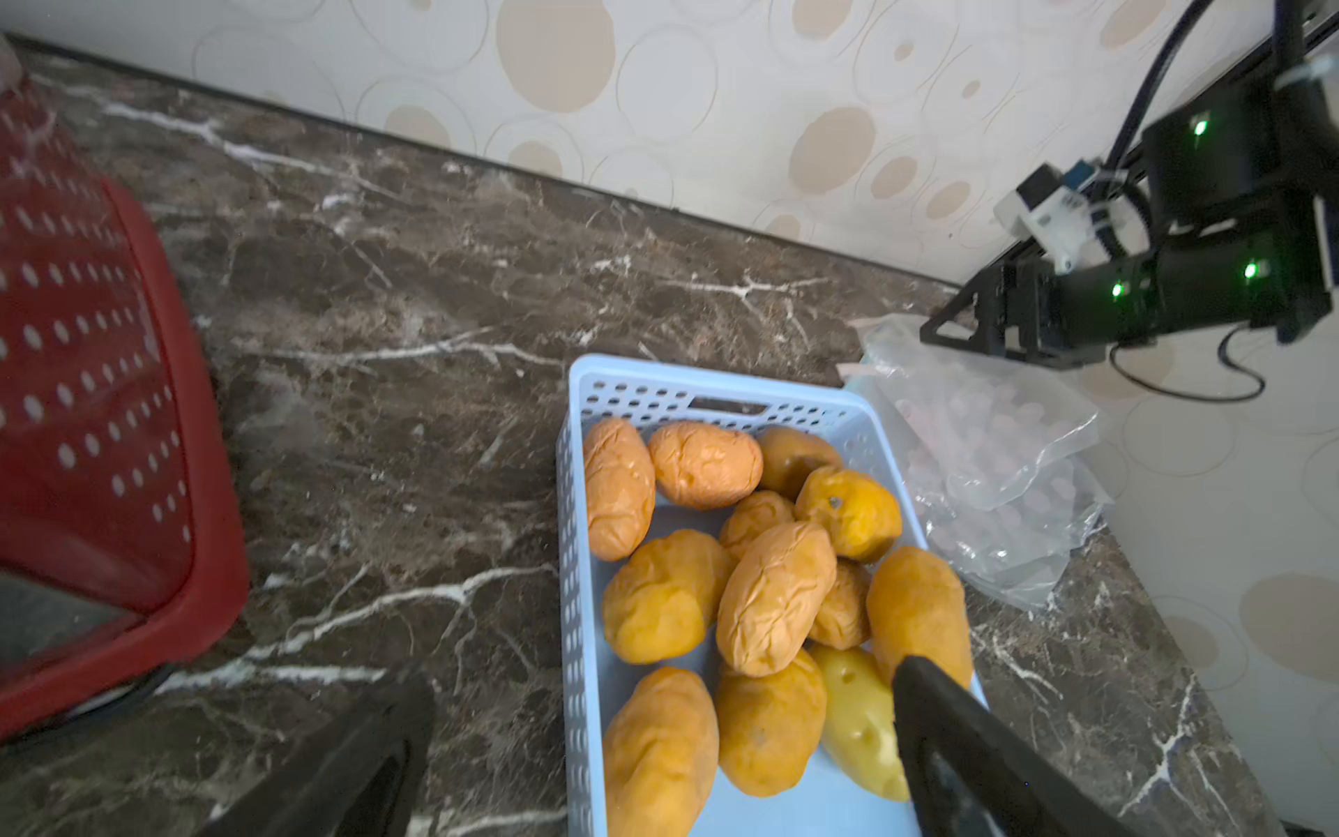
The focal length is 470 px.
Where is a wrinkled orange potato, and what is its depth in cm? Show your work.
Location: (708, 460)
Endpoints: (705, 423), (705, 509)
Apparent size = 509 - 423 = 86 px
Real size: about 5.7 cm
Distance = focal length * real size / apparent size = 470 * 5.7 / 86 = 31.2 cm
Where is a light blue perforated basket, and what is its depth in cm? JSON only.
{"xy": [653, 393], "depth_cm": 31.7}
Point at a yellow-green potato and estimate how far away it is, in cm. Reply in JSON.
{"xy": [858, 725], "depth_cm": 29.4}
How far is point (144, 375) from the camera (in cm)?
20.0
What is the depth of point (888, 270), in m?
0.694
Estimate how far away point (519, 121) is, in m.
0.466
